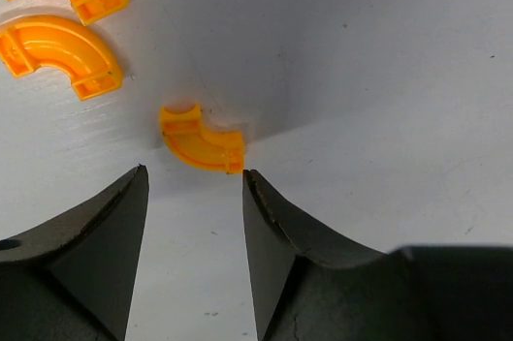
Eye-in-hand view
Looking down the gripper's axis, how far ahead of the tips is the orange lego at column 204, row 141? 0.013 metres
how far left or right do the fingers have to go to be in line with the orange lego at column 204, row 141 right 0.004 metres
